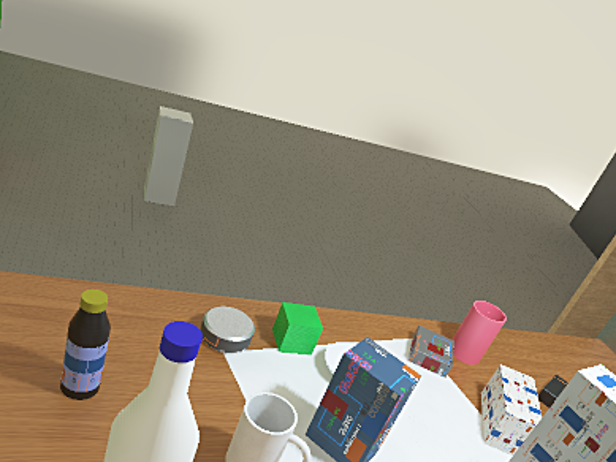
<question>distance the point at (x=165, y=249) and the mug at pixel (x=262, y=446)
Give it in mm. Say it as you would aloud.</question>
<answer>Two thousand two hundred fifty-nine millimetres</answer>
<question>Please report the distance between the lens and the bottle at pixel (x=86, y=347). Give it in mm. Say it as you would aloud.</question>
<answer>Six hundred sixty-nine millimetres</answer>
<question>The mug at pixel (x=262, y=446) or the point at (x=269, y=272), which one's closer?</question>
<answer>The mug at pixel (x=262, y=446)</answer>
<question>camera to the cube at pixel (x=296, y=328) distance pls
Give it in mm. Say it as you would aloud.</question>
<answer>Nine hundred four millimetres</answer>
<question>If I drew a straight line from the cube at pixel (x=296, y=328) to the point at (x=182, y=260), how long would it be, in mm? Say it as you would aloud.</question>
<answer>One thousand nine hundred fifty-six millimetres</answer>
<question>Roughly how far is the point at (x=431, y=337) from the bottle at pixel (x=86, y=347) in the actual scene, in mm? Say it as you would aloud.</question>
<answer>Six hundred forty-one millimetres</answer>
